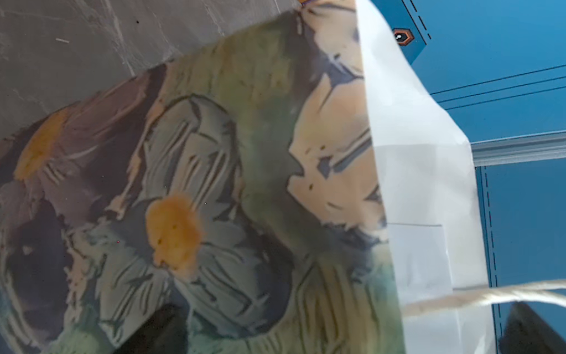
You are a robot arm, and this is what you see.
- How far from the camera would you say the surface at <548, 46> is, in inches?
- 20.8 in.
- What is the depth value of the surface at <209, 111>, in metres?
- 0.107 m.
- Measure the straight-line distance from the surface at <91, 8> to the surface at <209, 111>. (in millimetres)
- 256 mm.
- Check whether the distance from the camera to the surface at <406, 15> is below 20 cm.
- No.
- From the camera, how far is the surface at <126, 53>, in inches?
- 12.7 in.
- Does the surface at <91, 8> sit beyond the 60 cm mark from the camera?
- No.
